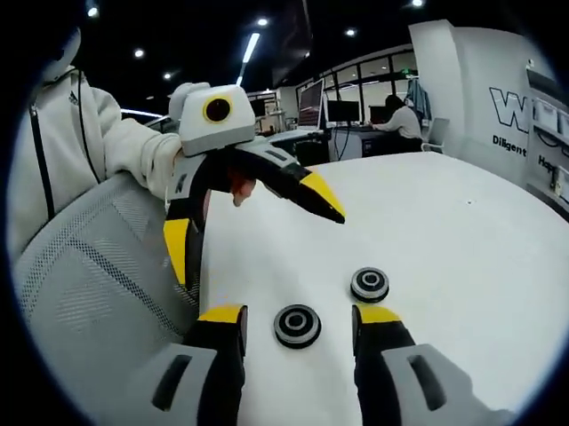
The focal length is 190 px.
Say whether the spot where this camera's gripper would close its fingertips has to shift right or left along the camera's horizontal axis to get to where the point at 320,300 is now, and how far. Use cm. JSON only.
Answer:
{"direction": "right", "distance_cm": 2.6}

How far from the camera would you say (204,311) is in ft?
0.61

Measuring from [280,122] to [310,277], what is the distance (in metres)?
4.78

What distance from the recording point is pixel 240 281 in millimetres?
227

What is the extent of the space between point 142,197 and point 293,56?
771mm

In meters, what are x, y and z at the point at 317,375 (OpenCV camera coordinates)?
(0.021, 0.134, 0.116)

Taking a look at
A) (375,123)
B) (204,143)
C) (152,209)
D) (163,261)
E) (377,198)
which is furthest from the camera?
(375,123)

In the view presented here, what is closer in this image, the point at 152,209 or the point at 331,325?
the point at 331,325

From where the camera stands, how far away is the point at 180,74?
2.71 m

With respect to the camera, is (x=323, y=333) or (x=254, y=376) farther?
(x=323, y=333)

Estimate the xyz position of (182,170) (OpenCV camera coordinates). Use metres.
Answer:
(-0.100, -0.043, 0.146)

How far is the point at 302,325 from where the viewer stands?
0.15 meters

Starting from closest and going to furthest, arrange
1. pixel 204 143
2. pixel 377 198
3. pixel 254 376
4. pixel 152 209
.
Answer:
pixel 254 376
pixel 204 143
pixel 152 209
pixel 377 198

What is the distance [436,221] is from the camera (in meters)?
0.28

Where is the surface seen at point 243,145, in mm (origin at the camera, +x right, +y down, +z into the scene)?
(-50, -71, 172)

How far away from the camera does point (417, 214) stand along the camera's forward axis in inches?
12.19

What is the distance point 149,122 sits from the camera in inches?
165.37

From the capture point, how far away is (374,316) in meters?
0.09

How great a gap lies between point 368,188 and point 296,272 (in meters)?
0.31

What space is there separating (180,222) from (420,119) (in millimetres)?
2553

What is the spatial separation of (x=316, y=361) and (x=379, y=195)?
367 mm

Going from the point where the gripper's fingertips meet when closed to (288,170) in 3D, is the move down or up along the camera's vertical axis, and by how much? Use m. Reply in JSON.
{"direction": "up", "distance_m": 0.099}

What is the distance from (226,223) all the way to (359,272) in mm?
280

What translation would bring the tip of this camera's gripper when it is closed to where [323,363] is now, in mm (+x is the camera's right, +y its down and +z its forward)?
(22, 65, 1)

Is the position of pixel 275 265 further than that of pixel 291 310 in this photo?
Yes

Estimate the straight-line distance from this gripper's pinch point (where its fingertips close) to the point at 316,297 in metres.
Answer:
0.08

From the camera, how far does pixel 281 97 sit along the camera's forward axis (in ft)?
15.97
